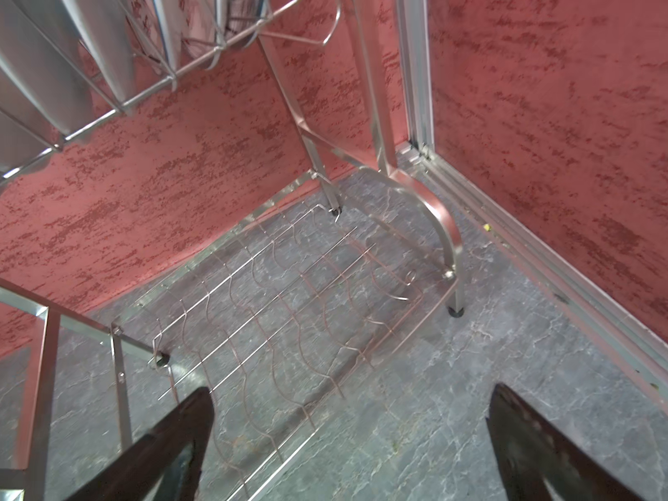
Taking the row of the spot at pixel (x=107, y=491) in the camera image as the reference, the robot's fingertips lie above it.
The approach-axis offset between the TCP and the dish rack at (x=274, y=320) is 22 cm.
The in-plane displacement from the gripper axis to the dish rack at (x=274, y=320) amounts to 9 cm left and 16 cm down.
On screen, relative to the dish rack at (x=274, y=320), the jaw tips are lower.
